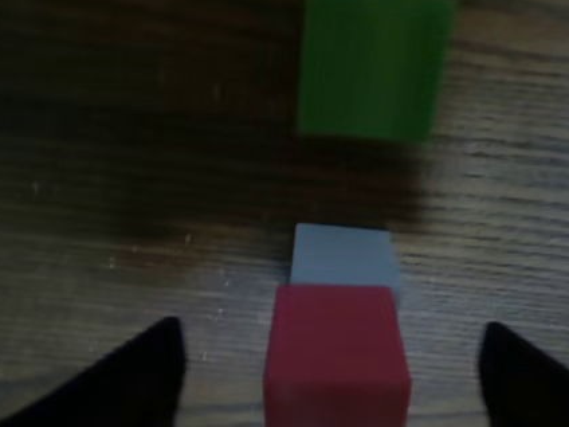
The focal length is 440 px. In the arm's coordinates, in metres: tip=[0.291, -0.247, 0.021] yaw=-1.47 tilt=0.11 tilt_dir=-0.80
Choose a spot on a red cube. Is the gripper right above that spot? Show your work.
Red cube: at (336, 355)
Spot straight below the gripper: (324, 263)
Offset right in the picture ≈ 0.001 m
Offset up in the picture ≈ 0.012 m (as if seen from straight overhead; perspective puts the point's pixel below the landing spot)
Picture right, in the arm's axes = (cos(yaw), sin(yaw)) = (cos(-1.47), sin(-1.47)) = (0.101, -0.995)
Picture up, in the arm's axes = (-sin(yaw), cos(yaw)) = (0.995, 0.101)
Move = offset right · picture right + offset up · picture up = 0.001 · (0.101, -0.995) + 0.012 · (0.995, 0.101) = (0.012, 0.000) m
Goal = tip + move = (0.291, -0.247) + (0.012, 0.000) = (0.303, -0.247) m
Distance to move = √(0.012² + 0.000²) = 0.012 m
Lined up (within 0.02 m)? 0.012 < 0.02, so yes
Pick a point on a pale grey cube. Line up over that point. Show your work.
Pale grey cube: at (342, 255)
Spot straight below the gripper: (324, 263)
Offset right in the picture ≈ 0.004 m
Offset up in the picture ≈ 0.012 m
Picture right, in the arm's axes = (cos(yaw), sin(yaw)) = (cos(-1.47), sin(-1.47)) = (0.101, -0.995)
Picture up, in the arm's axes = (-sin(yaw), cos(yaw)) = (0.995, 0.101)
Move = offset right · picture right + offset up · picture up = 0.004 · (0.101, -0.995) + 0.012 · (0.995, 0.101) = (0.012, -0.003) m
Goal = tip + move = (0.291, -0.247) + (0.012, -0.003) = (0.303, -0.250) m
Distance to move = √(0.012² + (-0.003)²) = 0.012 m
Already lined up (within 0.02 m)? 0.012 < 0.02, so yes
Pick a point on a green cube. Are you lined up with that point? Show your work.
Green cube: at (375, 63)
Spot straight below the gripper: (324, 263)
Offset right in the picture ≈ 0.009 m
Offset up in the picture ≈ 0.060 m
Picture right, in the arm's axes = (cos(yaw), sin(yaw)) = (cos(-1.47), sin(-1.47)) = (0.101, -0.995)
Picture up, in the arm's axes = (-sin(yaw), cos(yaw)) = (0.995, 0.101)
Move = offset right · picture right + offset up · picture up = 0.009 · (0.101, -0.995) + 0.060 · (0.995, 0.101) = (0.061, -0.003) m
Goal = tip + move = (0.291, -0.247) + (0.061, -0.003) = (0.352, -0.250) m
Distance to move = √(0.061² + (-0.003)²) = 0.061 m
Lined up (within 0.02 m)? 0.061 ≥ 0.02, so no
